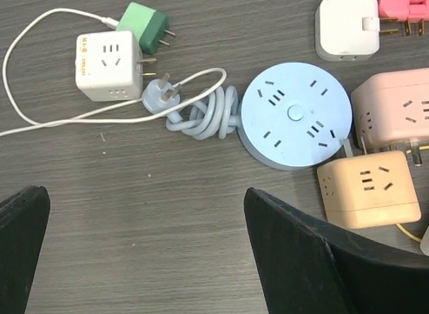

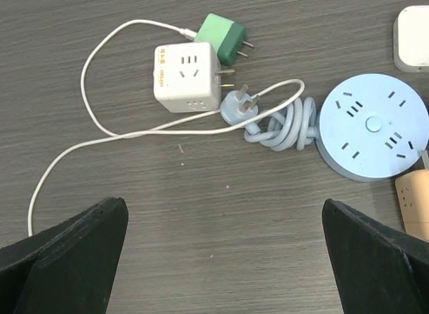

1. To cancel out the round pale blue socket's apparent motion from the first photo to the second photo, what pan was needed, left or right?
right
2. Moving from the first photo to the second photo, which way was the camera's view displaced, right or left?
left
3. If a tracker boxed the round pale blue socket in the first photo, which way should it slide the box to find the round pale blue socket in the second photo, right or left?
right
